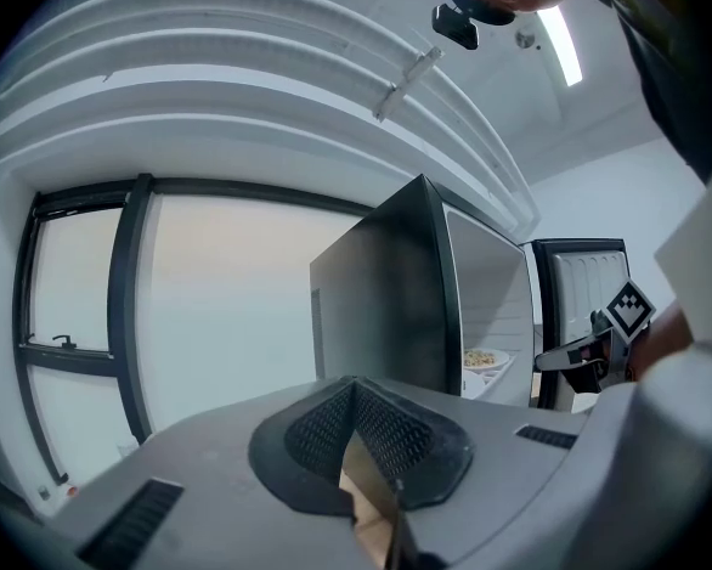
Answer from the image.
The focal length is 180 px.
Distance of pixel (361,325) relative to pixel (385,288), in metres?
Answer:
Best guess: 0.069 metres.
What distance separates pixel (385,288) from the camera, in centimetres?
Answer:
Approximately 19.6 centimetres.
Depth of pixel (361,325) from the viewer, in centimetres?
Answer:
23.7 centimetres.
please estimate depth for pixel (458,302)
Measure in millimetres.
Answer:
Roughly 146 millimetres.
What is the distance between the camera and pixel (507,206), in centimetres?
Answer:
Estimated at 158.8 centimetres.
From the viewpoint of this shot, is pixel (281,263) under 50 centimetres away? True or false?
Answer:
false
